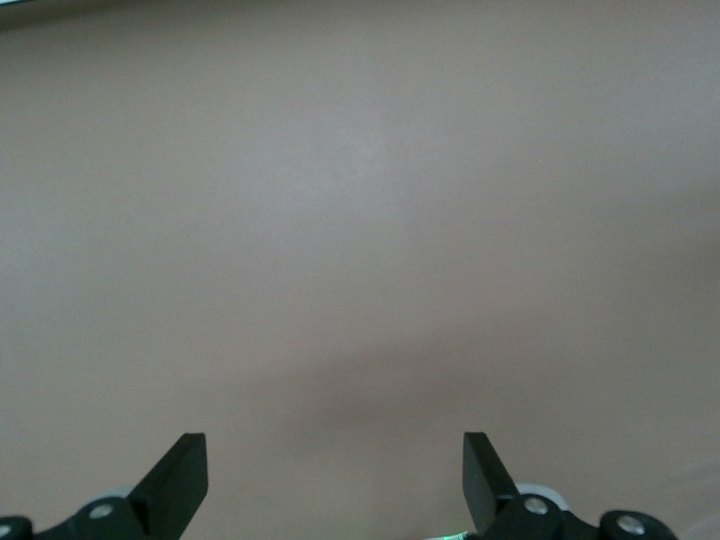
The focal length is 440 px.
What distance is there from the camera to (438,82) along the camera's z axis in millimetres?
636

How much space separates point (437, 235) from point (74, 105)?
0.559 meters

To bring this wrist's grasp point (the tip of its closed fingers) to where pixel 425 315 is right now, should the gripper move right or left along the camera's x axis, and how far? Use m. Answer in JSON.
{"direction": "right", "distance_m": 0.105}

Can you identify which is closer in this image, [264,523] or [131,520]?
[131,520]

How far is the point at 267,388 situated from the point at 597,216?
1.861ft

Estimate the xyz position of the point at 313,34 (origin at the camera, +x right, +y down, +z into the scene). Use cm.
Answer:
(-7.2, -34.7, 62.5)

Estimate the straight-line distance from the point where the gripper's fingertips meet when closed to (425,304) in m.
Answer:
0.509

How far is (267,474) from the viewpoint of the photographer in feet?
2.216

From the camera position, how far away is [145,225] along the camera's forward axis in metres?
0.641

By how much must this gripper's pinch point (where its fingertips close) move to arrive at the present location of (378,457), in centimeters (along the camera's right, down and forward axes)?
(3.4, 22.2, 51.4)

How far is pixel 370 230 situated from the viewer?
65.1cm

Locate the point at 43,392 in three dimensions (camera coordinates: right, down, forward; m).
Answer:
(-0.486, 0.178, 0.655)

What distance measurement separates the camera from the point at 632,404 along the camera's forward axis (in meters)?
0.682

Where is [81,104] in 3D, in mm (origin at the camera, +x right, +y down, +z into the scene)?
(-407, -246, 623)

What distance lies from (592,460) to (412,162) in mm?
548

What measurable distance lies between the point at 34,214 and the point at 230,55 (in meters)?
0.369

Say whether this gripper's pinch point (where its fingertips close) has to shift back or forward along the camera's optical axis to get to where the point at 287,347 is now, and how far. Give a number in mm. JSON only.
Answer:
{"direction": "forward", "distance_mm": 497}

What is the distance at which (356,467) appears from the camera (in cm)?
67.9

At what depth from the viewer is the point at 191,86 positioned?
626mm

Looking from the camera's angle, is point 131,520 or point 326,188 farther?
point 326,188

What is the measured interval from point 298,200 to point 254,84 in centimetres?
17.8

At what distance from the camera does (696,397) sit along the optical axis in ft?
2.244

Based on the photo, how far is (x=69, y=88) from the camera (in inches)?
24.43

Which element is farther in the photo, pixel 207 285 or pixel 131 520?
pixel 207 285

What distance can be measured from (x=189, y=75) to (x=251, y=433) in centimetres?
53.9
